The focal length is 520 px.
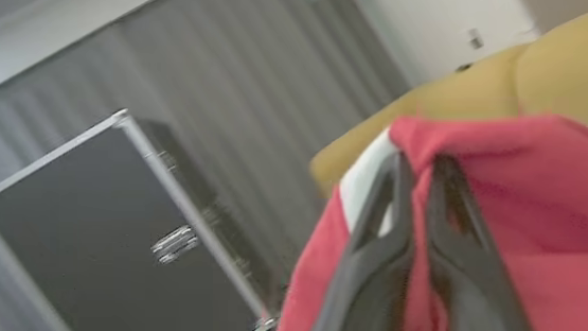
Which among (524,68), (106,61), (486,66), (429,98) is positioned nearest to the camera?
(524,68)

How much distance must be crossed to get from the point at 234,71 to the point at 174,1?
60.4cm

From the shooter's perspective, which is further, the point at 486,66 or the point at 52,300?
the point at 52,300

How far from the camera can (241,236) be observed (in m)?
3.258

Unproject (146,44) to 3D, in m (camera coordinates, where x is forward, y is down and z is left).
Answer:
(3.632, -0.802, 0.938)

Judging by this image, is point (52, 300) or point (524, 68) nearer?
point (524, 68)

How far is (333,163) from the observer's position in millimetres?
2802

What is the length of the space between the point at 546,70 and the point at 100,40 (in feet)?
10.033

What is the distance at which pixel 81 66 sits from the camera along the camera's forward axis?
363.1 cm

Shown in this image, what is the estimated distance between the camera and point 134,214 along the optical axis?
2.489 metres

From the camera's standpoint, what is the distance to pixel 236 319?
99.40 inches

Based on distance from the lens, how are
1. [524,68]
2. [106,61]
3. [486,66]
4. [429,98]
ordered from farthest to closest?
1. [106,61]
2. [429,98]
3. [486,66]
4. [524,68]

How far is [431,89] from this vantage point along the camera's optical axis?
242.4 centimetres

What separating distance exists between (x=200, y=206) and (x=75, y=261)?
0.551m

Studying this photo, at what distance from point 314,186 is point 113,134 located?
1506mm

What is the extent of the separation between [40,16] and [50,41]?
0.560 ft

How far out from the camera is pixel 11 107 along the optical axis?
142.89 inches

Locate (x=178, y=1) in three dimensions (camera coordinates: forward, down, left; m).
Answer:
(3.638, -1.098, 0.752)

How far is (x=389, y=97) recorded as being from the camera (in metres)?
3.673

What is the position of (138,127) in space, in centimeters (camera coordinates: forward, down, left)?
(251.2, -17.4, 67.3)

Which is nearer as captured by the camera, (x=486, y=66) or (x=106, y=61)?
(x=486, y=66)

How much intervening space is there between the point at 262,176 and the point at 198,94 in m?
0.683

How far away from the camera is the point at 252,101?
3.645m
